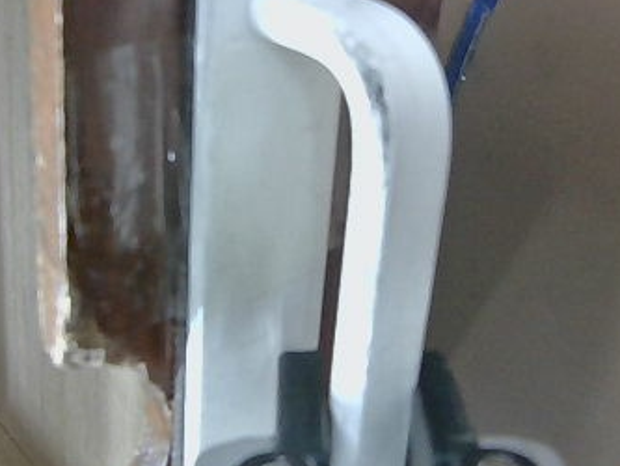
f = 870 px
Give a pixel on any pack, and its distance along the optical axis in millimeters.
not in the image
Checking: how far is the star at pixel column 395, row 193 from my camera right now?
not in the image
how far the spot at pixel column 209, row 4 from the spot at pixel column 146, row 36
roughly 11 mm
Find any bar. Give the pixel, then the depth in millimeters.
column 390, row 224, 121 mm
